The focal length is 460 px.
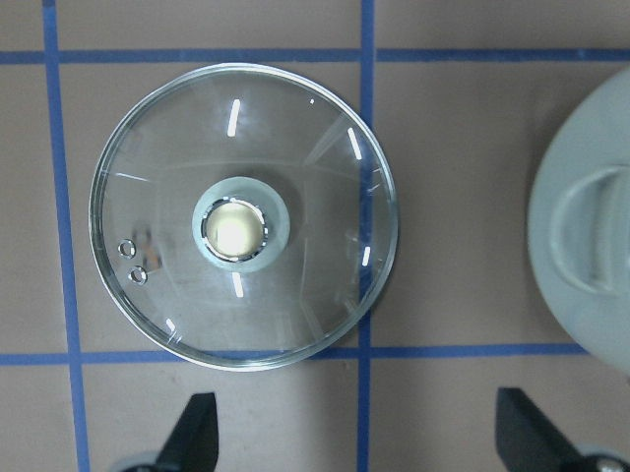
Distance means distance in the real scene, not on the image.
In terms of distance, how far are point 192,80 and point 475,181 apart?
0.232m

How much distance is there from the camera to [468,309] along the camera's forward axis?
374 mm

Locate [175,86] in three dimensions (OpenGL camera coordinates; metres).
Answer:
(-0.108, 0.112, -0.343)

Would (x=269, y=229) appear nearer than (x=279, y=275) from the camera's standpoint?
Yes

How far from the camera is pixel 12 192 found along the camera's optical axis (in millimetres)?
356

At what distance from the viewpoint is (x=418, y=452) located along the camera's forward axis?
0.391 metres

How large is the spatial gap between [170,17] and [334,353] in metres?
0.292

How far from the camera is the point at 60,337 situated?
0.372 metres

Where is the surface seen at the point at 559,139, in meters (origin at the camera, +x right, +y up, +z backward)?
(0.168, 0.067, -0.317)

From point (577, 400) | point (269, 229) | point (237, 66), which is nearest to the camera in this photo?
point (269, 229)

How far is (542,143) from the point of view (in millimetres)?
357

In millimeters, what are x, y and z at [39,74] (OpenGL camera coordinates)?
(-212, 123, -344)

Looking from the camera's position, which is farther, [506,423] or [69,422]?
[69,422]

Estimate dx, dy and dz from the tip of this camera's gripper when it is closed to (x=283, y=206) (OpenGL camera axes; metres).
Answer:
(-0.038, 0.079, -0.167)

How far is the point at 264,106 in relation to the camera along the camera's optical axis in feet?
1.143

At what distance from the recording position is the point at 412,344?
14.87 inches

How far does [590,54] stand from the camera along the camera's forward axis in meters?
0.349

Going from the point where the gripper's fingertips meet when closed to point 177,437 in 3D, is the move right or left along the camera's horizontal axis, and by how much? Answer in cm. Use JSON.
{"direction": "left", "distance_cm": 4.9}

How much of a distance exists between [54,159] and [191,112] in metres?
0.114

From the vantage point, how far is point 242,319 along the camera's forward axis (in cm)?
37.2

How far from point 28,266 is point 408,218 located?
1.007ft

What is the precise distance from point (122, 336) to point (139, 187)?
124 mm

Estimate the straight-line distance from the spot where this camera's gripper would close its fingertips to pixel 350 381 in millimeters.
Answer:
230

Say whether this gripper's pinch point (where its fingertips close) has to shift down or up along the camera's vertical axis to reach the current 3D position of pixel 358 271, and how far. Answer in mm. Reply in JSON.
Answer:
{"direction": "up", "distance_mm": 29}

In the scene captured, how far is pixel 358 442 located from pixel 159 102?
320mm

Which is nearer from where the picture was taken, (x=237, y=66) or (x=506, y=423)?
(x=506, y=423)

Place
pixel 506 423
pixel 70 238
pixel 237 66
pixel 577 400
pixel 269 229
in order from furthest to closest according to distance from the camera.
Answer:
pixel 577 400 → pixel 70 238 → pixel 237 66 → pixel 269 229 → pixel 506 423
